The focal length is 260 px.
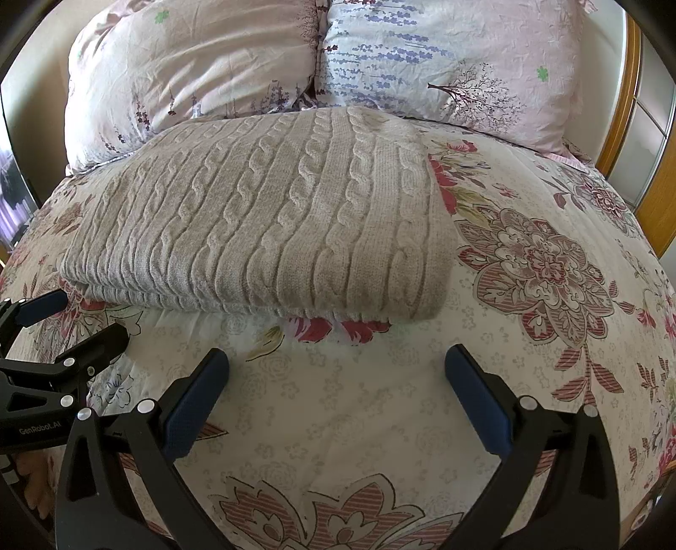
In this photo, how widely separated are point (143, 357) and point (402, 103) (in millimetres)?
367

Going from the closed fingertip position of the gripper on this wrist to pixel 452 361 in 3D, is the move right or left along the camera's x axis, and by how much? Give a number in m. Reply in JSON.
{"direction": "right", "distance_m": 0.047}

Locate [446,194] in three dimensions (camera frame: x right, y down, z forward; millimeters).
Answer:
(87, -63, 187)

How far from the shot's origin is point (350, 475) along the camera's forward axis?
78 millimetres

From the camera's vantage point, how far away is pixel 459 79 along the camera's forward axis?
23.2 centimetres

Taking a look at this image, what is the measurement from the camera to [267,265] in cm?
9.5

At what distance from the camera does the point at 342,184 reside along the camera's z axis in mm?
118

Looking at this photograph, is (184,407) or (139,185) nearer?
(184,407)

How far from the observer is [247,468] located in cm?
7.8

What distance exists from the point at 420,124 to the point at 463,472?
365 mm

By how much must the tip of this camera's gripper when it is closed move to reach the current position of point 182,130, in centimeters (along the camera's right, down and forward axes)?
(-13.7, -16.3, 4.3)

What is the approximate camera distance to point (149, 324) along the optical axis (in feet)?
0.384

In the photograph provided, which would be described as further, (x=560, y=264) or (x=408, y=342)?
(x=560, y=264)

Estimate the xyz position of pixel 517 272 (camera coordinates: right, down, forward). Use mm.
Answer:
(114, -2, 136)

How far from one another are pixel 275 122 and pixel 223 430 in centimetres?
19.7

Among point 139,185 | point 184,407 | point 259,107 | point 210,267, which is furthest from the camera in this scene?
point 259,107

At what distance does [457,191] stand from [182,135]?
233mm

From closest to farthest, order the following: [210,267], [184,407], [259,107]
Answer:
[184,407] → [210,267] → [259,107]

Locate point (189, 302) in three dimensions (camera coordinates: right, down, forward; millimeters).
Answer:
(-71, 13, 110)

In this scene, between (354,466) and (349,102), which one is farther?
(349,102)

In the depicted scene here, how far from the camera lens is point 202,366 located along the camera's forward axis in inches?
3.38

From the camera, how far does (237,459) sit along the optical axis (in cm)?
8.0

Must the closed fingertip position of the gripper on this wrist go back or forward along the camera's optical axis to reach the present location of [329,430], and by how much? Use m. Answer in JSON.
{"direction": "back", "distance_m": 0.040}

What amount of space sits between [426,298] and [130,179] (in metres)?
0.190

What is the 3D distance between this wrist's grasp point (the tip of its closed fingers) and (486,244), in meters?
0.114

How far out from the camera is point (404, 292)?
0.086 meters

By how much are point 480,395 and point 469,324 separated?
0.050 m
